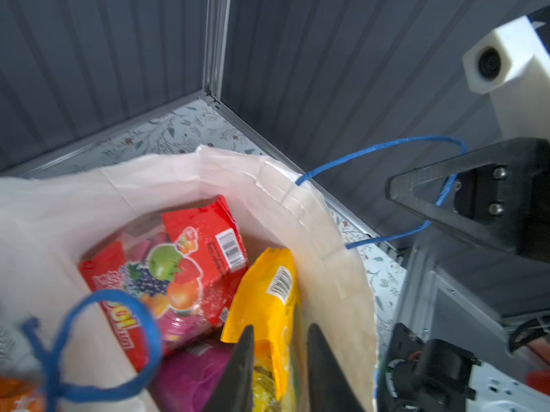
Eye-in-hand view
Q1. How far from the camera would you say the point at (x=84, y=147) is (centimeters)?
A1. 48.3

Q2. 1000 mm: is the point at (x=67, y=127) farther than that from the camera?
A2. Nope.

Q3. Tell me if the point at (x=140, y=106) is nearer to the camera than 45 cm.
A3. Nope.

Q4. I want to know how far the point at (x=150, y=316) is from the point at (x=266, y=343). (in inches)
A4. 5.4

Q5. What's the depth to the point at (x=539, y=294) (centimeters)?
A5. 50.2

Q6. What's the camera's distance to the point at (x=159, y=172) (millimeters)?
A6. 215

